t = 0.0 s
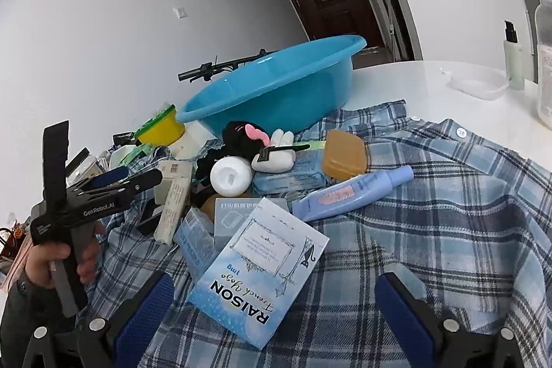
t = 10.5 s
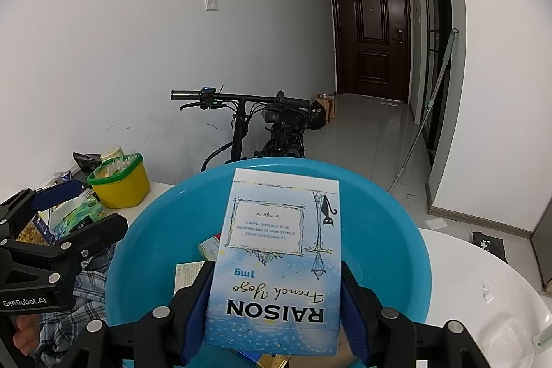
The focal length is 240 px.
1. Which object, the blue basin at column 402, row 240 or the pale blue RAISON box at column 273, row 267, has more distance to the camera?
The blue basin.
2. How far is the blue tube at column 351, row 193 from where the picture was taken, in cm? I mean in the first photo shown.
19.0cm.
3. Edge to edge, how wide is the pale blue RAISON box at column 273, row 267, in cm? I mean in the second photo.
5.5cm.
